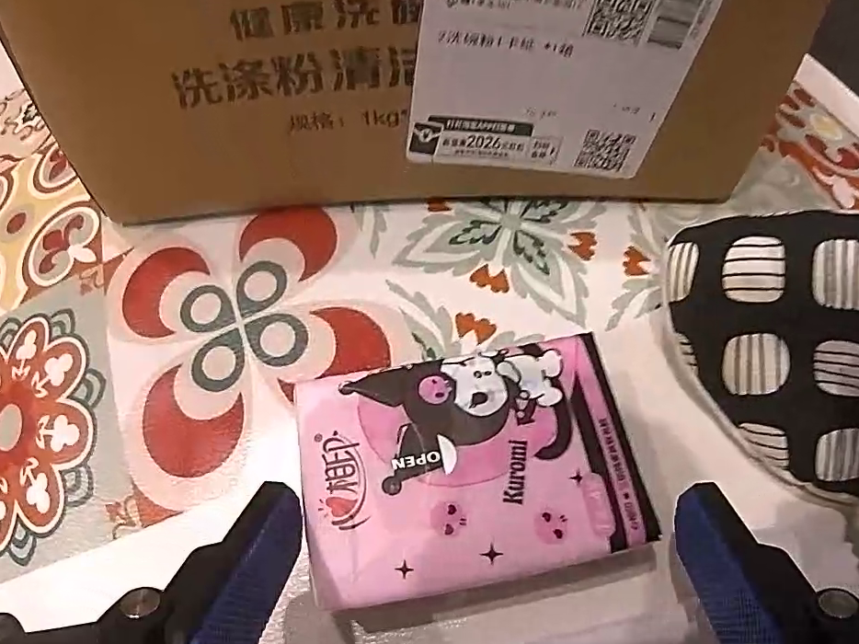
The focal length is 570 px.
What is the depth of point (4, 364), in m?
0.142
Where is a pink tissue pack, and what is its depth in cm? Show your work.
Position in the image: (482, 468)
Edge pixels: (302, 499), (628, 444)
Span in pixels = sqrt((628 - 302)^2 + (499 - 444)^2) = 331 px
Physical span ≈ 6.8 cm
Distance = focal length * physical span / span in pixels = 570 * 6.8 / 331 = 11.7 cm
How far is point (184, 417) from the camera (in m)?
0.140
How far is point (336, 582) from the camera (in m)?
0.099
